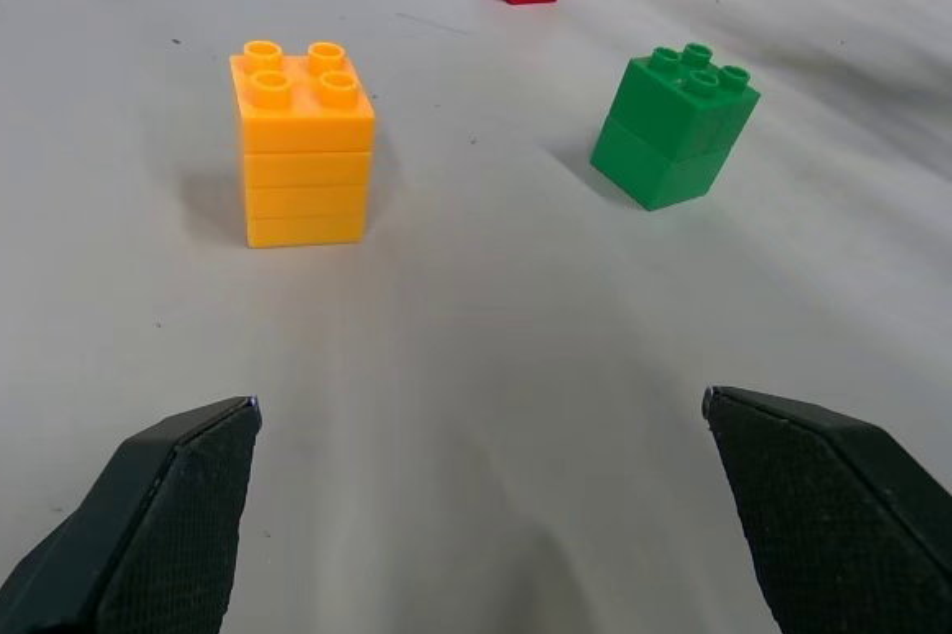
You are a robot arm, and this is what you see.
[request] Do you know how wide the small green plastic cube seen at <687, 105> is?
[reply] Approximately 4.1 cm.
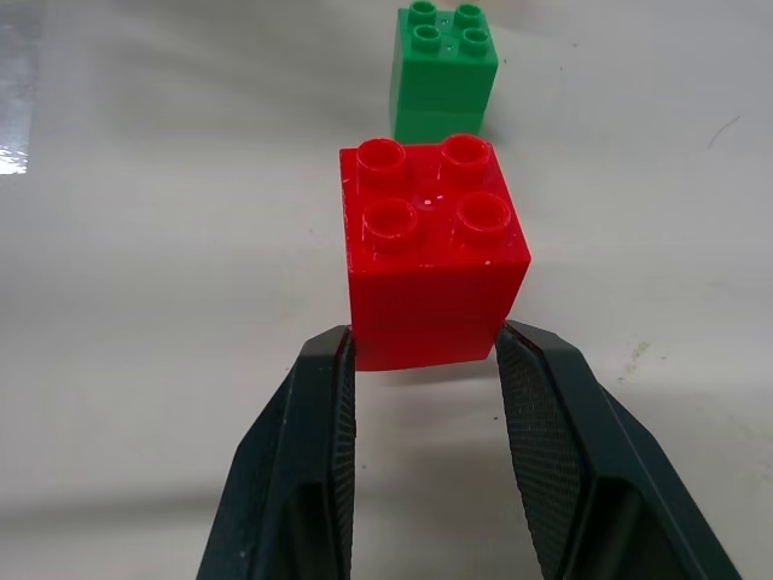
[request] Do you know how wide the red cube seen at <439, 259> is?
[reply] Approximately 3.0 cm.
